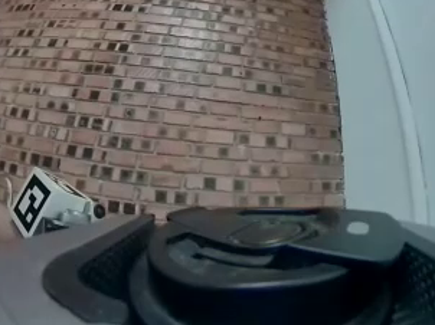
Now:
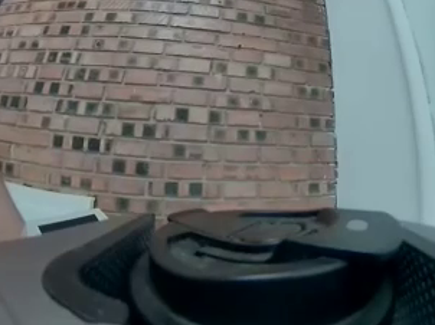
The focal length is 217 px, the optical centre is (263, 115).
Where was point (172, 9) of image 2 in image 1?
[197, 80]
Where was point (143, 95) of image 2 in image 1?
[174, 165]
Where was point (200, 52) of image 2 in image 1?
[224, 124]
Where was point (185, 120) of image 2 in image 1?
[212, 188]
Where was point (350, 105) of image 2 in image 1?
[358, 172]
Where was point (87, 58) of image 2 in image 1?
[118, 126]
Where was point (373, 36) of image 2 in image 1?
[380, 115]
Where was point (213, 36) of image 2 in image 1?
[235, 108]
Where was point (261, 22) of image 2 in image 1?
[278, 92]
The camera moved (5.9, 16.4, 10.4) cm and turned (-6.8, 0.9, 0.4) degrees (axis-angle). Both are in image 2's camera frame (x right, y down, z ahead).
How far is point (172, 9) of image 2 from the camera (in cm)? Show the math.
Same point in image 1: (197, 80)
Lens distortion: too large to triangulate
Estimated depth ≈ 76.6 cm
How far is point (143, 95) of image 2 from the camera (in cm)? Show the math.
Same point in image 1: (174, 165)
Lens distortion: too large to triangulate
Estimated depth ≈ 68.0 cm
